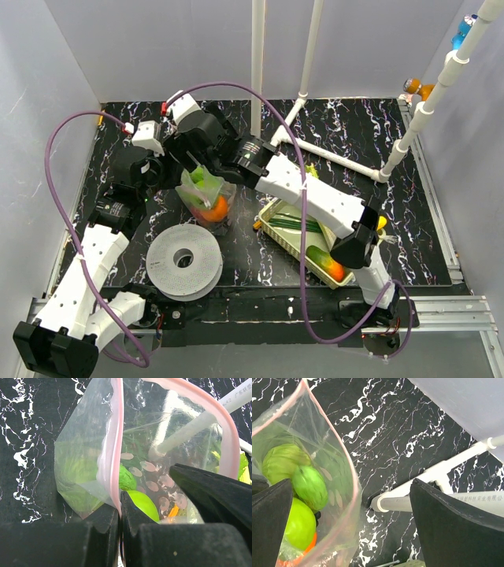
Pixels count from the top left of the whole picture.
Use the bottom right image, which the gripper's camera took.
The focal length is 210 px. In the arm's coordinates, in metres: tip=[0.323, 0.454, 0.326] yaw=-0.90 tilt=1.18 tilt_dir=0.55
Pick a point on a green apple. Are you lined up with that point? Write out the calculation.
Green apple: pixel (301, 526)
Where the gripper would land if it went straight down: (323, 497)
Offset right in the image ≈ -0.027 m
Offset up in the image ≈ -0.035 m
Image right, in the arm's axes = (cos(yaw), sin(yaw)) = (cos(-0.90), sin(-0.90)) = (0.622, -0.783)
Image up, in the arm's axes = (-sin(yaw), cos(yaw)) = (0.783, 0.622)
Move = offset right · image right + offset up · image up = -0.027 · (0.622, -0.783) + (-0.035) · (0.783, 0.622) = (-0.044, -0.001) m
Target = tip + move = (0.323, 0.454) + (-0.044, -0.001) = (0.279, 0.453) m
Length of the move = √((-0.044)² + (-0.001)²) = 0.044 m
Lined up (within 0.02 m)? 0.044 ≥ 0.02, so no
